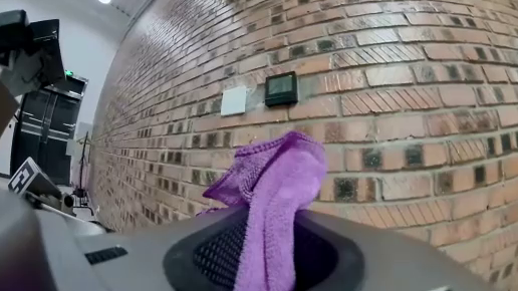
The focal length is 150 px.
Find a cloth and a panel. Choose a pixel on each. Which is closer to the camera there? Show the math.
Cloth: at (270, 217), depth ≈ 8.6 cm
Panel: at (282, 89), depth ≈ 38.8 cm
Comparison: 8.6 < 38.8
Closer: cloth
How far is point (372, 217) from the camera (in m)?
0.24
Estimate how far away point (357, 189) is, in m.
0.27
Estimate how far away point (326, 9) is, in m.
0.39
